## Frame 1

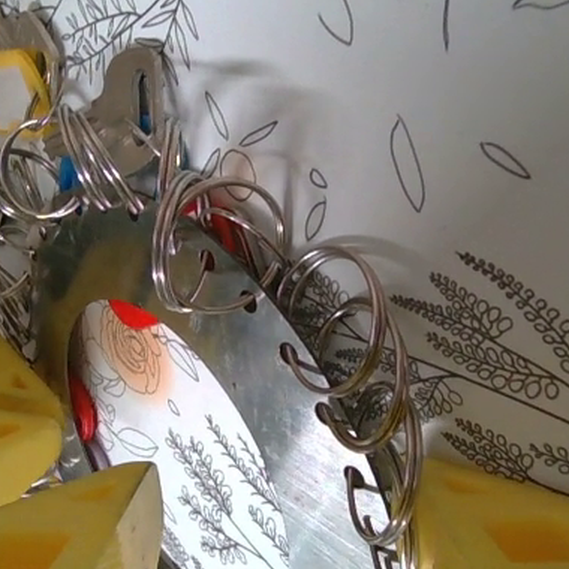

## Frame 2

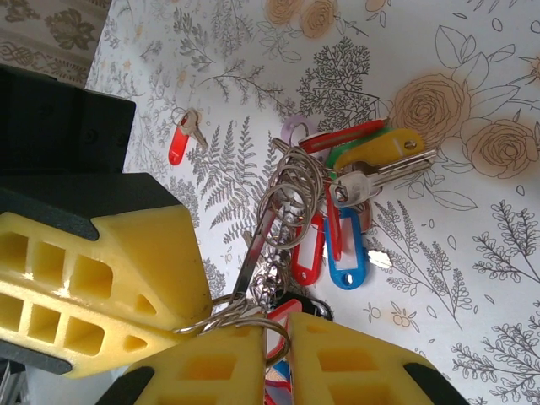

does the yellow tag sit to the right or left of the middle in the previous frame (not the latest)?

Left.

